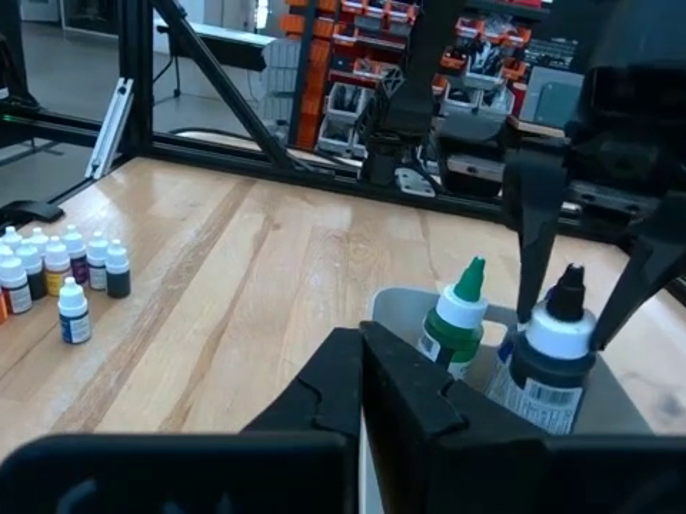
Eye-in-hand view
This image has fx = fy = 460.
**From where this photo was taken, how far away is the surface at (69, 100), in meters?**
Roughly 3.038 m.

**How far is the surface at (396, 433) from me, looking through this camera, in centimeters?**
I'd estimate 7.5 cm.

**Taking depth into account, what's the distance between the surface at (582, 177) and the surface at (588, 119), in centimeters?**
~2.9 cm

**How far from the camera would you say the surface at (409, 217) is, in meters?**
The camera is 0.643 m from the surface at (409, 217).

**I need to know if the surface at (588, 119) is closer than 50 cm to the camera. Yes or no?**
yes

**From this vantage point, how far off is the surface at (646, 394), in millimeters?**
Its depth is about 395 mm.

